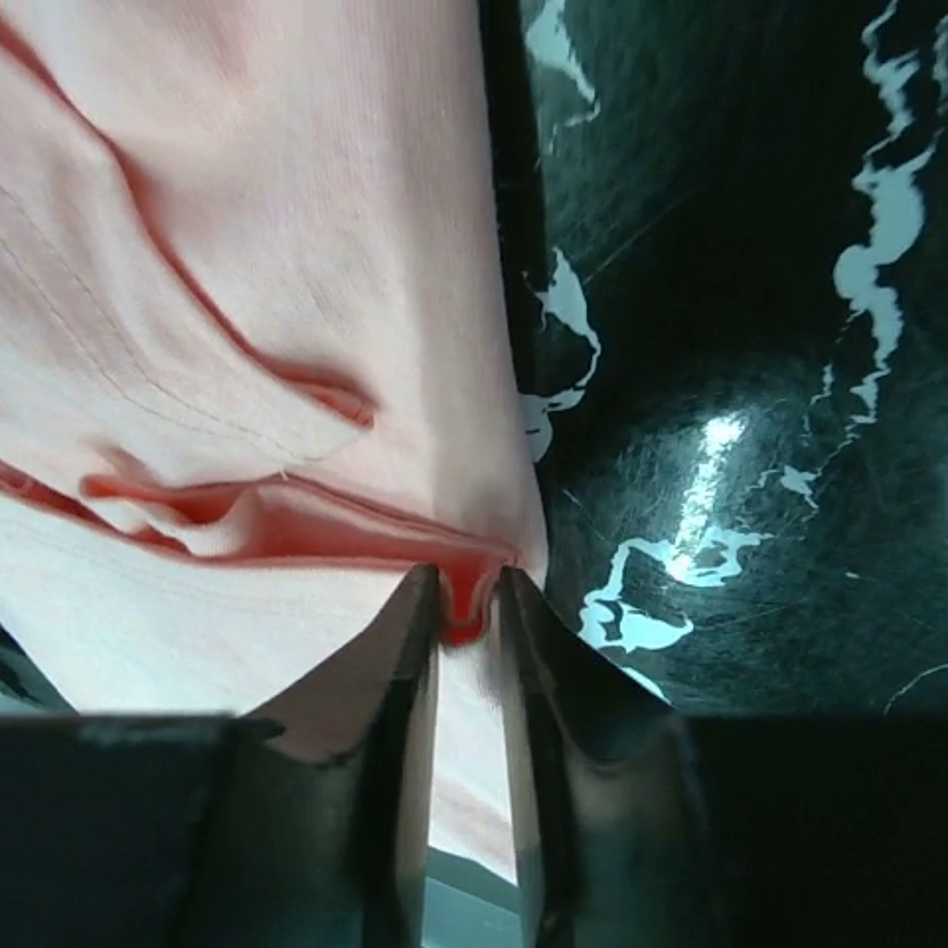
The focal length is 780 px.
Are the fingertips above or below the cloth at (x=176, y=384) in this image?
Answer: The fingertips appear below the cloth at (x=176, y=384) in the image.
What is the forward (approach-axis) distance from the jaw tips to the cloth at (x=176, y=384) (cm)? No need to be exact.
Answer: 2 cm or so.
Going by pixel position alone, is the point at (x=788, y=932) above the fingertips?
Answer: No.
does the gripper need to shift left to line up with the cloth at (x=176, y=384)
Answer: Yes.
